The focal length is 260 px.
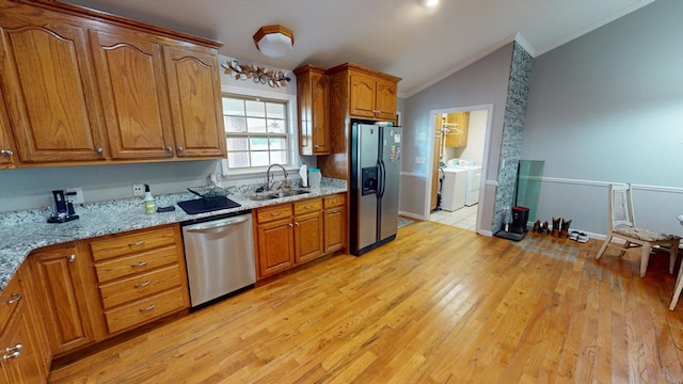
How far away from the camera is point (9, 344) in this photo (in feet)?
3.63

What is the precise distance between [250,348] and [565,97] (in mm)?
5033

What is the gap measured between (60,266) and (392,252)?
9.91 ft

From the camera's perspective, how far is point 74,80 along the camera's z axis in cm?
169

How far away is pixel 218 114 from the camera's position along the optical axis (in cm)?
231

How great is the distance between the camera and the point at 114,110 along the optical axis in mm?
1852

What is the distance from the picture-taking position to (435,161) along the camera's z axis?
15.9 feet

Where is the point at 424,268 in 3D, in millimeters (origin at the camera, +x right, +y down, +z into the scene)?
(950, 877, 2977)

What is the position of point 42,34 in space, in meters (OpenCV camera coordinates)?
(-1.82, -0.96, 1.58)

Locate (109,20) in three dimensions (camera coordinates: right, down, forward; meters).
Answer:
(-1.58, -1.16, 1.76)

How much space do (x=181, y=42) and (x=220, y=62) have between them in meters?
0.55

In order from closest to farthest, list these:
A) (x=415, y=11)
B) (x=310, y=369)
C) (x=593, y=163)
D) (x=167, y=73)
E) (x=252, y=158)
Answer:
(x=310, y=369)
(x=167, y=73)
(x=415, y=11)
(x=252, y=158)
(x=593, y=163)

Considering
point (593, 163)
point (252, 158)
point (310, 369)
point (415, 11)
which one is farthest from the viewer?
point (593, 163)

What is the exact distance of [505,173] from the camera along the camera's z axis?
3889 millimetres

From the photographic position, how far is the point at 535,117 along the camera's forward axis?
13.4ft

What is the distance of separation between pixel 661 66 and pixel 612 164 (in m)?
1.24

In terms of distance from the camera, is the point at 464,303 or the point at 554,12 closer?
the point at 464,303

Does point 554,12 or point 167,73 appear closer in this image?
point 167,73

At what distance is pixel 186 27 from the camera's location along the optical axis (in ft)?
7.10

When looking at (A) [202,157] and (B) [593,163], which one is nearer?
(A) [202,157]

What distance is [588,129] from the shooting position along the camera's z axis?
367 centimetres

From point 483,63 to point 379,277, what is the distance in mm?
3310

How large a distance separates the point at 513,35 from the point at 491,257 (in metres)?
2.83
